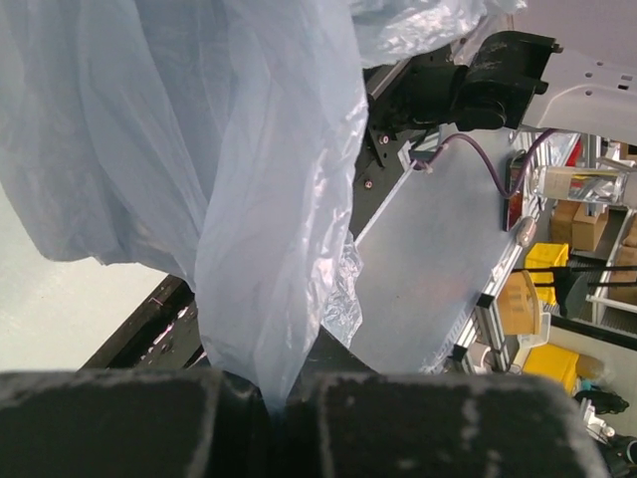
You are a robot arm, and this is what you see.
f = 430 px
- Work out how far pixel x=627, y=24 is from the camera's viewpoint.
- roughly 631 millimeters
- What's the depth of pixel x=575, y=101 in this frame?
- roughly 414 millimeters
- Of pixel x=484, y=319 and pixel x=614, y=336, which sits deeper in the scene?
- pixel x=614, y=336
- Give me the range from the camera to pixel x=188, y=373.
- roughly 33 millimeters
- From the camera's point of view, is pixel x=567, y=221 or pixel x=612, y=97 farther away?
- pixel x=567, y=221
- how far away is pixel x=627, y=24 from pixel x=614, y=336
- roughly 3466 millimeters
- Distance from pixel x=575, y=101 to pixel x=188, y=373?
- roughly 476 millimeters
